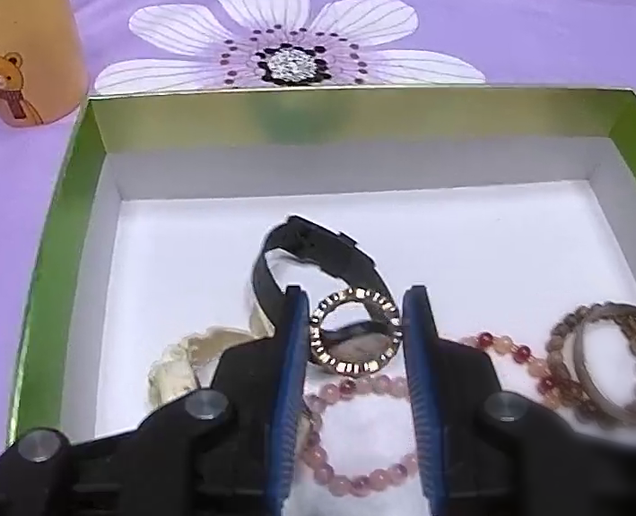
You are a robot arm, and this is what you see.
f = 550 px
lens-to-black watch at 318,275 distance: 0.26 m
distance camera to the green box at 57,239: 0.19 m
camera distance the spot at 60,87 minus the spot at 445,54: -0.07 m
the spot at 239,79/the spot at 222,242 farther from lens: The spot at 239,79
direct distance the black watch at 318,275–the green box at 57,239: 0.12 m
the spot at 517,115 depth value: 0.25 m
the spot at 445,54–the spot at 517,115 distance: 0.14 m
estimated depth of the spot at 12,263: 0.26 m
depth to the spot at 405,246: 0.27 m
